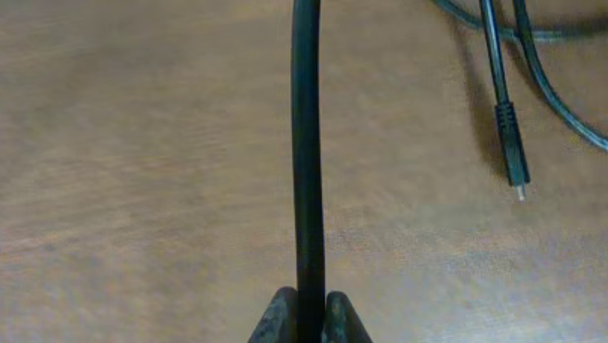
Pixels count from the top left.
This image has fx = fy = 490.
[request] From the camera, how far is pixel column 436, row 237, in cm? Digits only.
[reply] 24.1
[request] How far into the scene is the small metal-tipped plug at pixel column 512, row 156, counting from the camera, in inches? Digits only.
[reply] 9.1
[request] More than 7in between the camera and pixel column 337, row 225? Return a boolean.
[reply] true
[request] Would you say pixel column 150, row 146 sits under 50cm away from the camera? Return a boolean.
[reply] true
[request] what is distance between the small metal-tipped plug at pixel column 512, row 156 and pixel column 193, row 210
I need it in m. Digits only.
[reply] 0.159
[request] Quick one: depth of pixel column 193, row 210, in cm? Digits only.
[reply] 24.9
